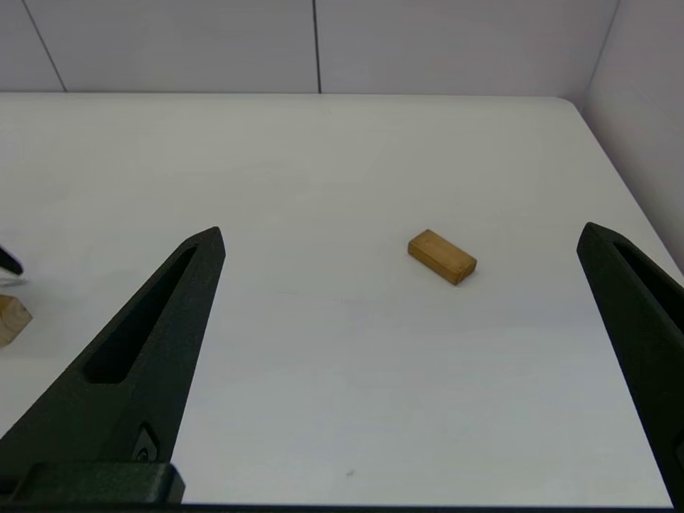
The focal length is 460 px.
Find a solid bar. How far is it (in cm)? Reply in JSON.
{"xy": [442, 257], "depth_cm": 39.5}
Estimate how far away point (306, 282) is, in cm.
39.3
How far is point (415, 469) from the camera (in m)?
0.274
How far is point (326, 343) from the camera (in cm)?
34.5
